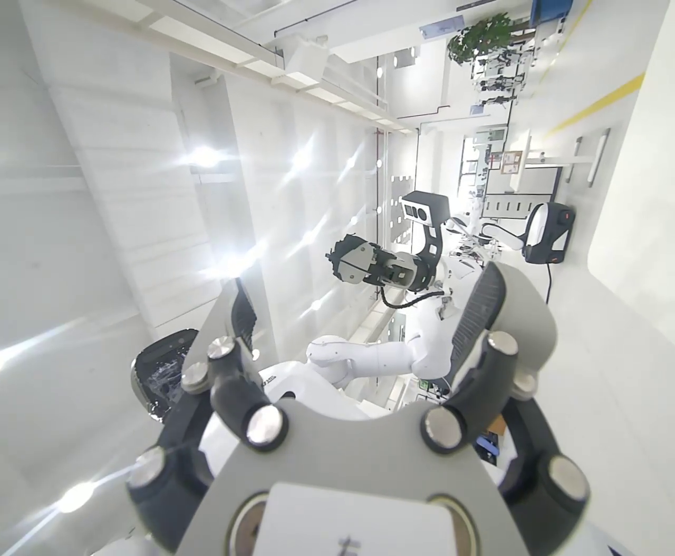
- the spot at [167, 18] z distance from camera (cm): 347
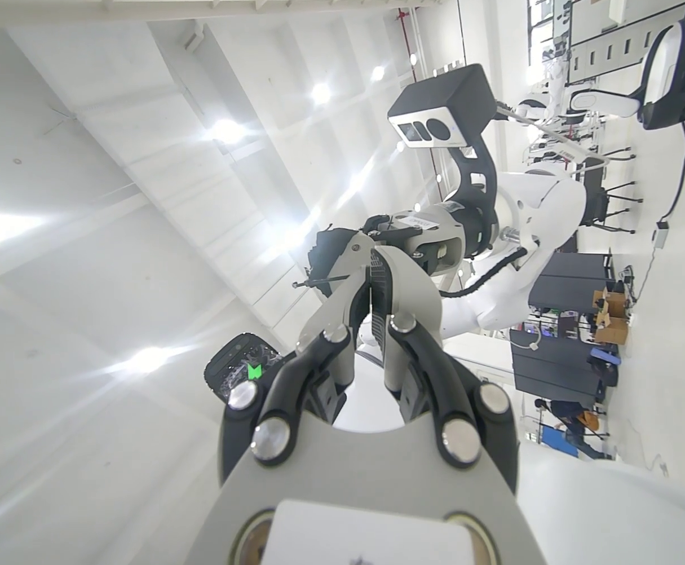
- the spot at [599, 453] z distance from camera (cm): 409
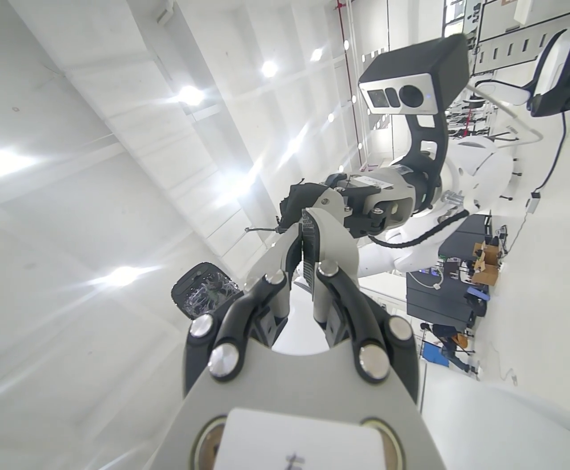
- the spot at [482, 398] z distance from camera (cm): 27
